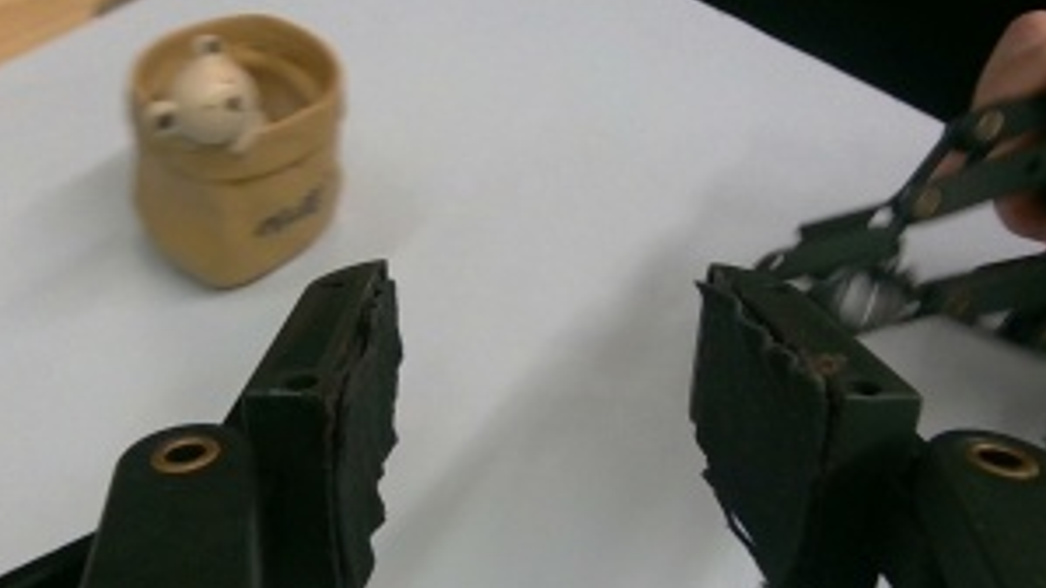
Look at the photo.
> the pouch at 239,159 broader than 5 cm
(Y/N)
Y
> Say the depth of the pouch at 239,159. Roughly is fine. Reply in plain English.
The z-distance from the camera to the pouch at 239,159 is 26 cm.
